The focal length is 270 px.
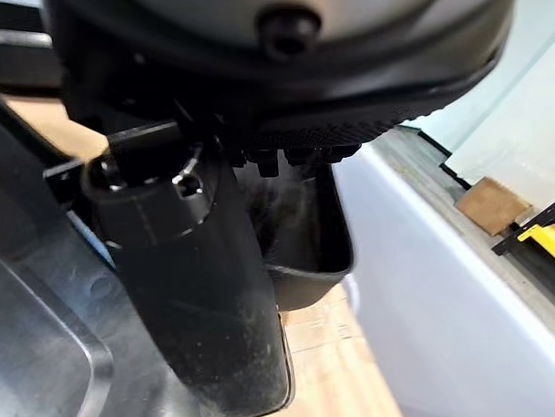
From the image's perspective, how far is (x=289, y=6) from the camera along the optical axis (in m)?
0.048

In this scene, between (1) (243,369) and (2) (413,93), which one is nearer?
(2) (413,93)

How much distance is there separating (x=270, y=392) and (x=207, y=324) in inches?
1.79

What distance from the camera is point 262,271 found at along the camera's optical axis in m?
0.075

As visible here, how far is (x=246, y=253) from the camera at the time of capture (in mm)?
69

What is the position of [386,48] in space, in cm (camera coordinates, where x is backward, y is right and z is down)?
(-5.2, 2.0, -2.9)

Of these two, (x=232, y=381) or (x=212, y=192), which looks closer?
(x=212, y=192)

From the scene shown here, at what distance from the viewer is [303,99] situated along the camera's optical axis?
0.058m

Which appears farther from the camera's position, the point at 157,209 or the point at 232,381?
the point at 232,381

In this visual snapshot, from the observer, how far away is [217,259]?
62mm

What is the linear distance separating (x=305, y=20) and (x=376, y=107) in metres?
0.023

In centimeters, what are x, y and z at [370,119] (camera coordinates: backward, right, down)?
(-6.8, 2.2, -2.2)

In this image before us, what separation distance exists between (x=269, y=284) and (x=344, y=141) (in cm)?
4.8

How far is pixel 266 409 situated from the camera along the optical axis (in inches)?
4.09

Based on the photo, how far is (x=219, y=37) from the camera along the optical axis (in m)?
0.051

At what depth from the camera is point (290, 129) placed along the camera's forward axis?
0.068 m

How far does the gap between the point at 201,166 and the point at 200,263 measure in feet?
0.070

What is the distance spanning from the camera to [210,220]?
0.060 m

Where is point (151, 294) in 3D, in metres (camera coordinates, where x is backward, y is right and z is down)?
(-0.060, -0.028, 0.019)

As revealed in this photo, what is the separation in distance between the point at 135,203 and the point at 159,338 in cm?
3.6

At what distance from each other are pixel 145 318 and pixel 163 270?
0.015 meters
